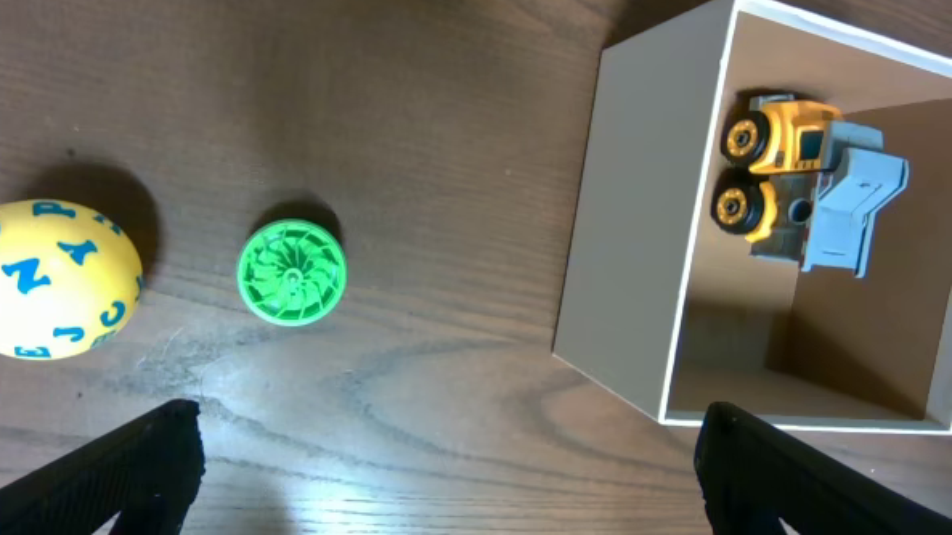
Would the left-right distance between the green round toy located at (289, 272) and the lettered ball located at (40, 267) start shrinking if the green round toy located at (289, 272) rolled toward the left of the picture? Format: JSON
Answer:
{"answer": "yes"}
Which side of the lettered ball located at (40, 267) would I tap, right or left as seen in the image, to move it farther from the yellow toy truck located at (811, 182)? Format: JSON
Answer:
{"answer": "right"}
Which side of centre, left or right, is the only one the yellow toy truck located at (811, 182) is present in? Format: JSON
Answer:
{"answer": "right"}
